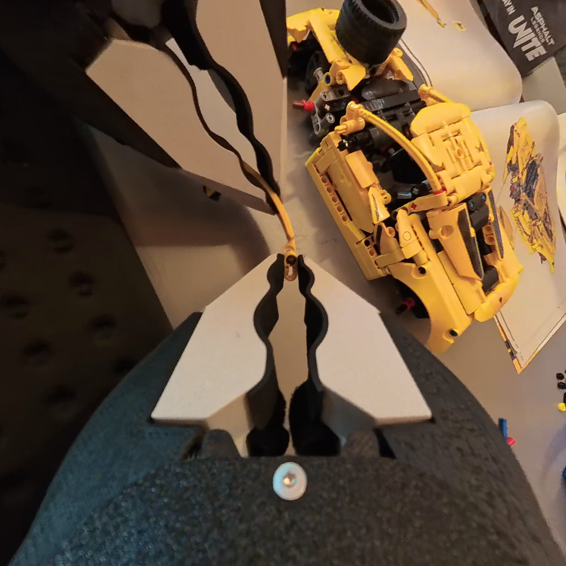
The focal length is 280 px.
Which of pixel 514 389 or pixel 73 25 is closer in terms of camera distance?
pixel 73 25

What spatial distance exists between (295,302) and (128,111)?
0.13 m

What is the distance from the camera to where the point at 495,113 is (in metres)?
0.28

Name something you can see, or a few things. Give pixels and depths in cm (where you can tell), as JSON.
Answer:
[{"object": "dark box", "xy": [524, 2], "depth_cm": 33.4}, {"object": "partly built yellow lego car", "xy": [412, 207], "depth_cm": 18.4}, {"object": "small yellow connector", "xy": [290, 269]}, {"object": "black wheel", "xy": [371, 22], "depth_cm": 17.1}, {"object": "open instruction booklet", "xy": [538, 297], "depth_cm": 30.8}]

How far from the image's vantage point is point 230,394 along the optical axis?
69mm

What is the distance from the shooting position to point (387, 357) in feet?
0.25

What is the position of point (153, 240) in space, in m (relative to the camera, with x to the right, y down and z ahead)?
(-0.073, -0.024, 0.163)

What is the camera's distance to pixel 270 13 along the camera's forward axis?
10.4cm

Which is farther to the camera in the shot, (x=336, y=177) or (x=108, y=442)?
(x=336, y=177)

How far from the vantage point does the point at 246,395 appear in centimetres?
6.8

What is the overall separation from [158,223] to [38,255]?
0.06m

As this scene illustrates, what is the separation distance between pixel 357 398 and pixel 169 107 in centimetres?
11.8

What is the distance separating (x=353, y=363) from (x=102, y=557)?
0.197 ft

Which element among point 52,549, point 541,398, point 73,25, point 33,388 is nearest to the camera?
point 52,549

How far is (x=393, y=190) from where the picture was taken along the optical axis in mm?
187

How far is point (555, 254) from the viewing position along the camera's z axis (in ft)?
1.10

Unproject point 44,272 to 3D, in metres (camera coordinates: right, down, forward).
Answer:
(-0.102, -0.004, 0.125)

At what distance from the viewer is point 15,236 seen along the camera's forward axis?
0.405 feet
